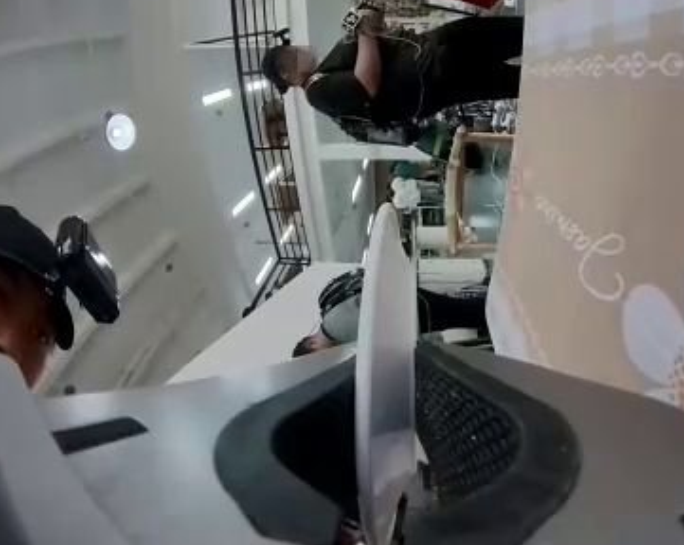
Prompt: What's the distance from my viewpoint to the spot at pixel (x=565, y=210), in cm? Round it.
Response: 22cm

Prompt: If I'm looking through this camera, how far away is the spot at pixel (x=622, y=294), in cm? Round it.
Response: 15cm

Prompt: Quick one: the spot at pixel (x=544, y=290) nearer the lens than the spot at pixel (x=374, y=95)?
Response: yep

